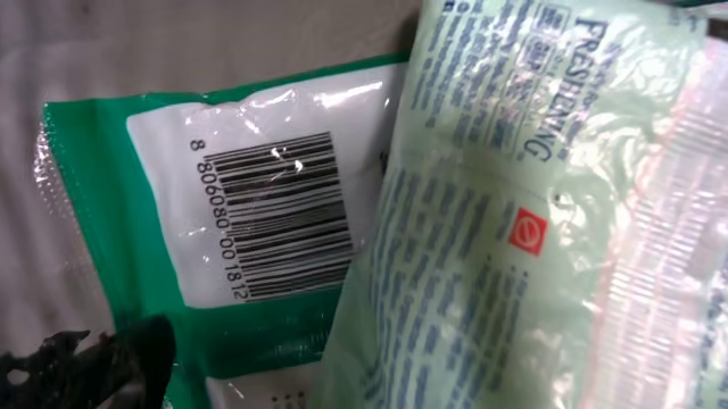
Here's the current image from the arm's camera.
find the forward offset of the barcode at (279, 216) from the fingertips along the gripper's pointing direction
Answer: 0.040m
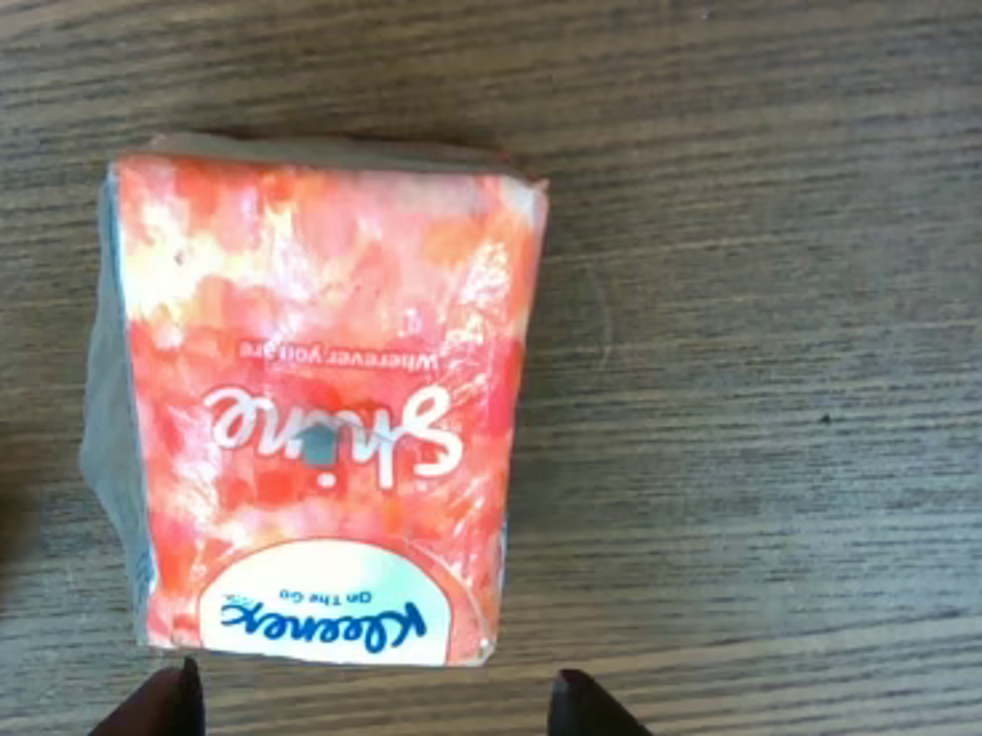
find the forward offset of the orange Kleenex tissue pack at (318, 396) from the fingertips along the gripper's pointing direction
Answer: 0.019m
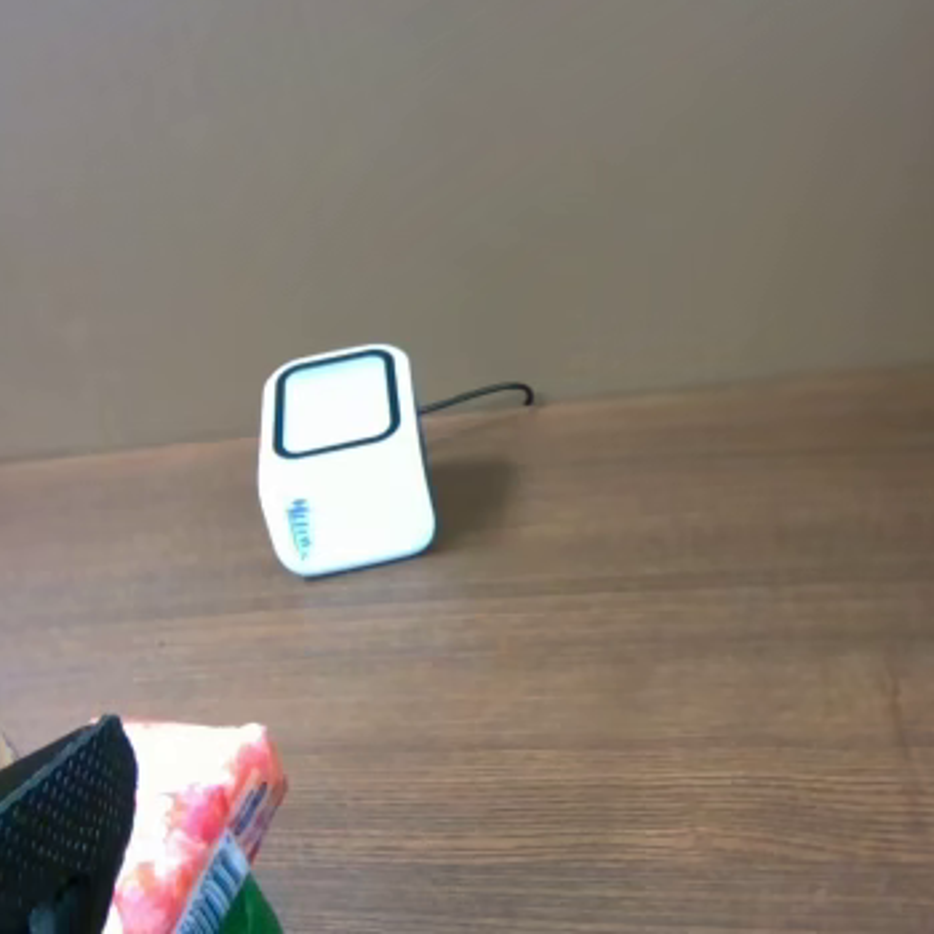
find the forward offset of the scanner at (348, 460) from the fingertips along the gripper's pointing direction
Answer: 0.347m
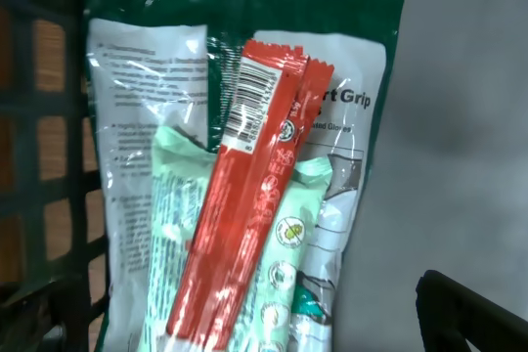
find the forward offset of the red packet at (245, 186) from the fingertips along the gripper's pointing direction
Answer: 0.036m
